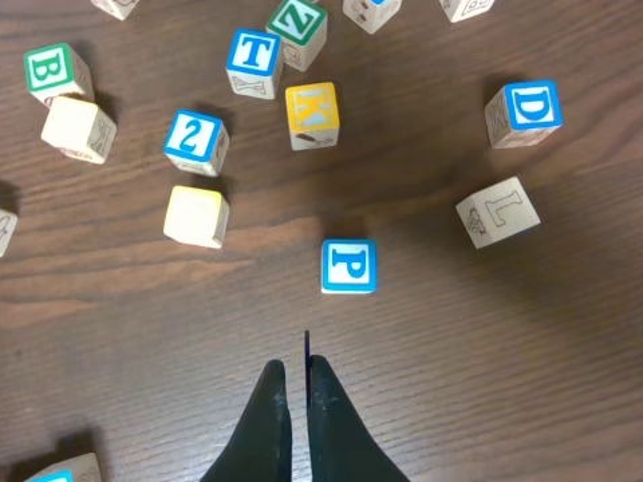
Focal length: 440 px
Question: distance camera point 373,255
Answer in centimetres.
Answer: 24.9

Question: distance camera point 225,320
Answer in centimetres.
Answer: 27.0

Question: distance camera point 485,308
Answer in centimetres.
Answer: 27.7

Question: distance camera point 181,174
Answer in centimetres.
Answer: 28.6

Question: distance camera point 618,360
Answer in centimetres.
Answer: 27.5

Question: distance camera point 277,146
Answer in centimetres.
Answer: 29.1

